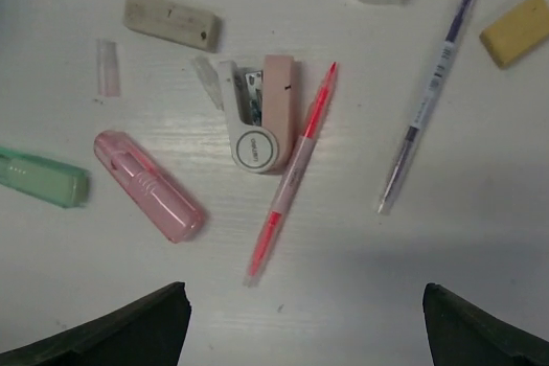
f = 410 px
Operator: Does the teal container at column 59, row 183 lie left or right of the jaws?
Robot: left
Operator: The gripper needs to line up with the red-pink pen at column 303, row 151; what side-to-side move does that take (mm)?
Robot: 5 millimeters left
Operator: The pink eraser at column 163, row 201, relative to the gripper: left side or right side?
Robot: left
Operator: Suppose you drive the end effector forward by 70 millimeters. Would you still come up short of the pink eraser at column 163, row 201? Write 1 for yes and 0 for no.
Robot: 1
